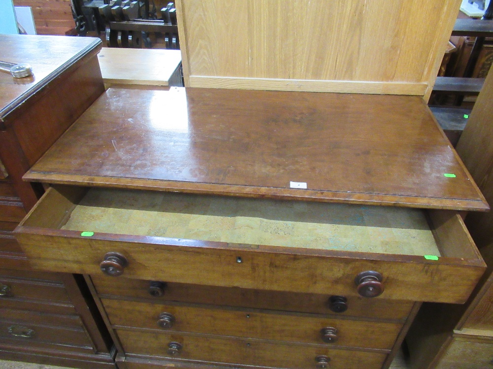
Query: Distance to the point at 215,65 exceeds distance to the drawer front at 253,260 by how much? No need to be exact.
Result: ~42 centimetres
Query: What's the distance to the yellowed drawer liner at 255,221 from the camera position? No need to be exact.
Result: ~118 centimetres
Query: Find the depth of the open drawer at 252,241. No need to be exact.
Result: ~112 centimetres
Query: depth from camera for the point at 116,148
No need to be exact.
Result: ~117 centimetres
